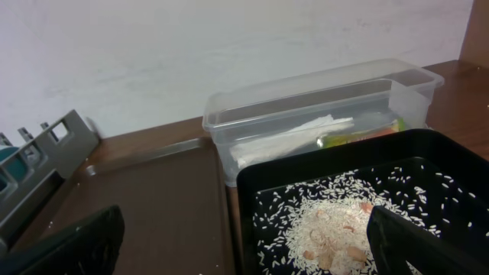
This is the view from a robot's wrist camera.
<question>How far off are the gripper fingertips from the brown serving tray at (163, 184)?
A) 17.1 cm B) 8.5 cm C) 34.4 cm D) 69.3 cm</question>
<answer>C) 34.4 cm</answer>
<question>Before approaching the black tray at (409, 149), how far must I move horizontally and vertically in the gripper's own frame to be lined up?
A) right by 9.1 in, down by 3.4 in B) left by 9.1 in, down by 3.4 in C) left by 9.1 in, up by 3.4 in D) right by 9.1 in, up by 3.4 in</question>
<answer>A) right by 9.1 in, down by 3.4 in</answer>
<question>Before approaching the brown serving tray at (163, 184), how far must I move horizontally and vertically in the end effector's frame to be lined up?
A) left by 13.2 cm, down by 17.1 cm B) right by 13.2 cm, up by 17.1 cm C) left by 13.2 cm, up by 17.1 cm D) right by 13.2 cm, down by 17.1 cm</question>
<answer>A) left by 13.2 cm, down by 17.1 cm</answer>
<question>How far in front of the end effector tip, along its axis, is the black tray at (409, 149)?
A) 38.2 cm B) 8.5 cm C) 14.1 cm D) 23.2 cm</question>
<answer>D) 23.2 cm</answer>
